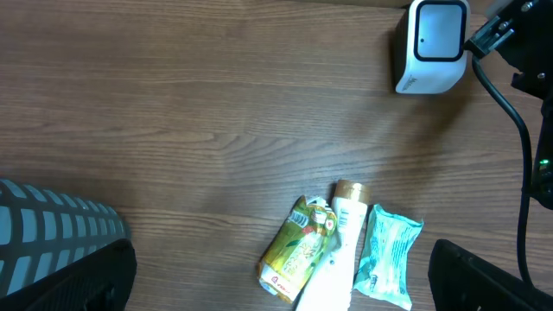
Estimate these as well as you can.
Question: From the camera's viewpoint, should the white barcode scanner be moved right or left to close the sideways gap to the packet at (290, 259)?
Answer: left

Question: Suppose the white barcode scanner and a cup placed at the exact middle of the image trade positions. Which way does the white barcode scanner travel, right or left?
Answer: left

